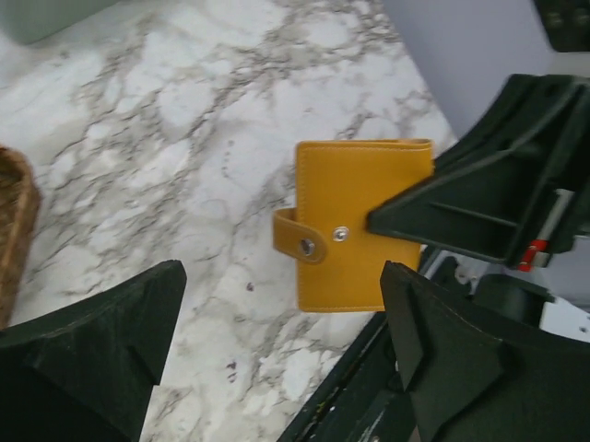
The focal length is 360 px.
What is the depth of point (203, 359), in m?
0.344
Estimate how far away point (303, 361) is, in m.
0.401
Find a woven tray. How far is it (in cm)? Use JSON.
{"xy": [15, 249], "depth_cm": 22.7}
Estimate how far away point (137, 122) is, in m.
0.345
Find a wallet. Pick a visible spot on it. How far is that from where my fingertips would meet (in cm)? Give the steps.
Where the fingertips would meet: at (281, 271), depth ≈ 14.9 cm
Wallet: at (347, 179), depth ≈ 19.5 cm
Ahead = object depth − fingertip depth = 19.5 − 14.9 = 4.6 cm
Right of the fingertips ≈ 3.3 cm
Down from the fingertips ≈ -4.4 cm
Distance = √(ahead² + right² + down²) = √(4.6² + 3.3² + (-4.4)²) = 7.2 cm
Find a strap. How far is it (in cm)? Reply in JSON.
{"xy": [296, 238], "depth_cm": 20.0}
